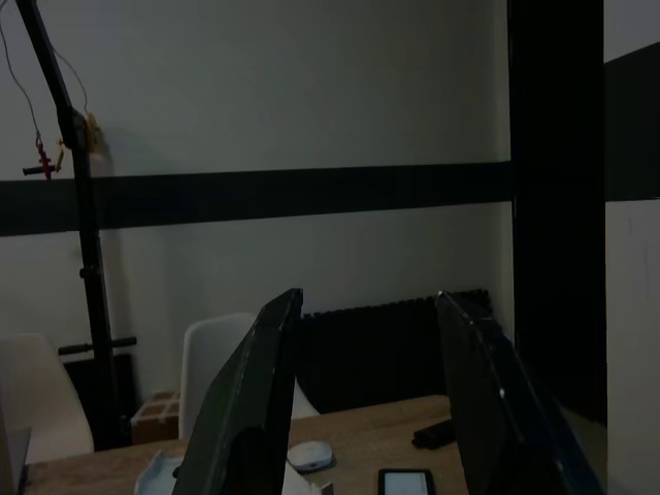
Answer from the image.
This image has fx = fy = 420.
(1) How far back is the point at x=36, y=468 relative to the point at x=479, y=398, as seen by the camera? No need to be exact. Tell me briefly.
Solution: Looks like 0.56 m.
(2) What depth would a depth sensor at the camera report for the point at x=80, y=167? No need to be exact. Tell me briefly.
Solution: Somewhere near 1.51 m.
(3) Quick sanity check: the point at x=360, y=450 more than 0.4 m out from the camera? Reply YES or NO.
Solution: YES
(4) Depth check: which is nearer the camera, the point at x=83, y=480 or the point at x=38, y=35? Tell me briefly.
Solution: That would be the point at x=83, y=480.
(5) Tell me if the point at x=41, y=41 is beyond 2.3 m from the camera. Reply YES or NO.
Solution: NO
